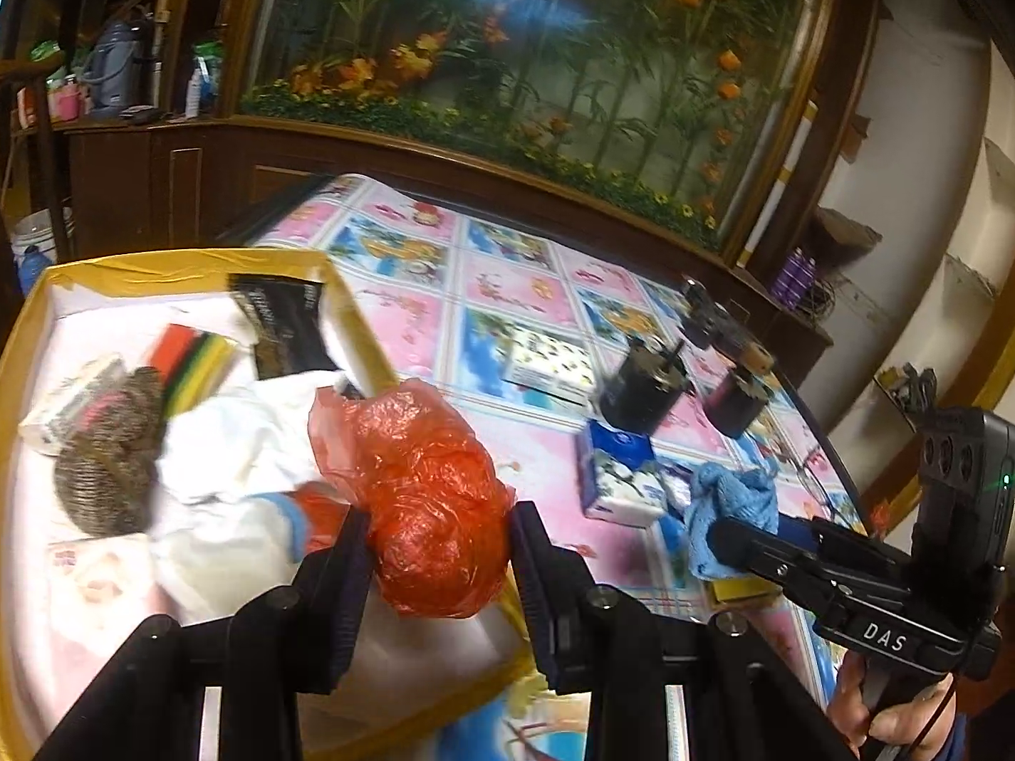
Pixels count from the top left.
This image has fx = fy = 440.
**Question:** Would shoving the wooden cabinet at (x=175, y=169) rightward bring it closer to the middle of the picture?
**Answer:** Yes

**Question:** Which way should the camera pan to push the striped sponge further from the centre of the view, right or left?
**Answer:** Right

